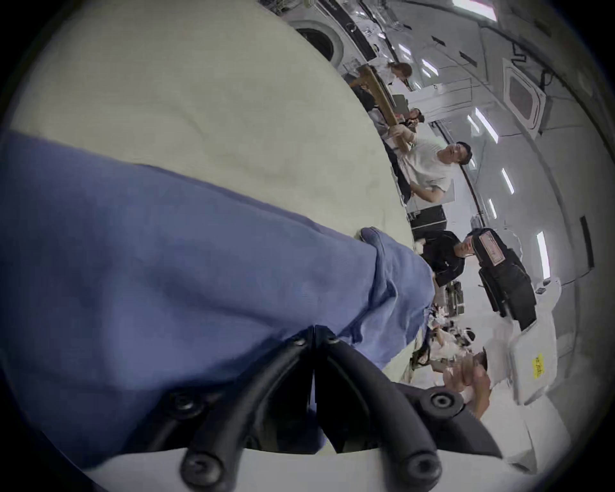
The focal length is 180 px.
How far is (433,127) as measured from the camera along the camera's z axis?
4420 mm

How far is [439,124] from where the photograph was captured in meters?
4.285

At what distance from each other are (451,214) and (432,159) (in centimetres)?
444.6

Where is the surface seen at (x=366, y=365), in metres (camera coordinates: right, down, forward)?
(0.025, 0.051, 0.066)

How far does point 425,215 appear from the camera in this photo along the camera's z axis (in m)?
4.687

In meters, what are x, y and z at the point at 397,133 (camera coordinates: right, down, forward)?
(0.685, -0.872, 1.118)

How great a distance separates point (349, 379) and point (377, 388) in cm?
1.2

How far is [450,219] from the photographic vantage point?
4302 millimetres

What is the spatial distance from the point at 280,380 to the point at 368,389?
0.037 metres

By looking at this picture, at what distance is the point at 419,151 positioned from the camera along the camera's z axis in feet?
4.128

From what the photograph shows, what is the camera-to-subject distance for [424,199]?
135.6 cm

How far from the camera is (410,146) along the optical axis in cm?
135.9

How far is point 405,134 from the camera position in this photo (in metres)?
1.220

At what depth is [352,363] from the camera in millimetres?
68

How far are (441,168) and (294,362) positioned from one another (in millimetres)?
1715

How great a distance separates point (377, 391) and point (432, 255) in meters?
1.650

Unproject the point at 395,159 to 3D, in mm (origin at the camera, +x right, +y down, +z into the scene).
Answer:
(768, -765, 1358)

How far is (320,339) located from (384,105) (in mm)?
1577
